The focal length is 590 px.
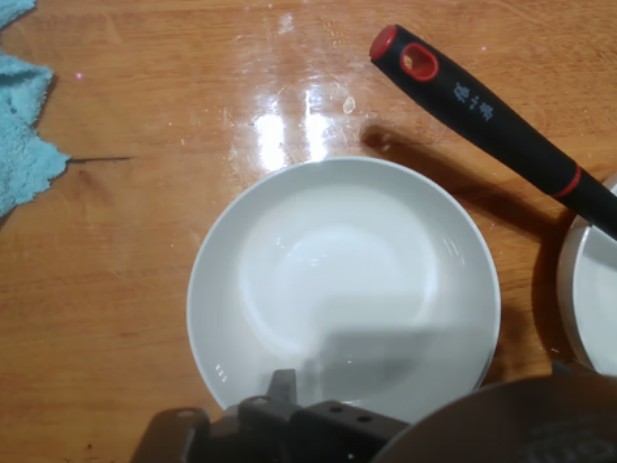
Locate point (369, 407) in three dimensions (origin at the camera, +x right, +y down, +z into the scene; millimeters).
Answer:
(42, 119, 399)

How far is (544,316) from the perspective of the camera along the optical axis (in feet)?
1.399

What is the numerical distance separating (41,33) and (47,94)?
0.144 ft

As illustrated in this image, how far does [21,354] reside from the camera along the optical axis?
1.420 ft

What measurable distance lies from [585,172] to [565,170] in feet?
0.051

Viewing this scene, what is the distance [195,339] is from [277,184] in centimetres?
10.6

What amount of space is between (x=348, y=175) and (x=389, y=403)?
0.508ft

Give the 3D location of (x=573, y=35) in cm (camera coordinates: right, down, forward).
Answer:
(18.9, -14.0, 42.1)

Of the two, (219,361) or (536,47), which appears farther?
(536,47)

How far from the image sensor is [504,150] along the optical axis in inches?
11.72

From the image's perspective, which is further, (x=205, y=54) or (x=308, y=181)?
(x=205, y=54)

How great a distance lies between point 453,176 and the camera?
1.395 feet

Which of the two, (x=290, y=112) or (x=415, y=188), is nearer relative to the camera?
(x=415, y=188)

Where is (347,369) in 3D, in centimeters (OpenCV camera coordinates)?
(2.8, 9.8, 41.6)

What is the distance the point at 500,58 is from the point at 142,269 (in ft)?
0.982

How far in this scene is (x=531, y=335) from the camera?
427 mm

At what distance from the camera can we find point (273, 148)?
16.81 inches

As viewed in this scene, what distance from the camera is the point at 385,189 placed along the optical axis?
1.257ft

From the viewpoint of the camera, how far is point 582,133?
0.423 m

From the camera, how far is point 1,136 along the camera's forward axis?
42.3 cm

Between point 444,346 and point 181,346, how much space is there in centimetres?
18.7
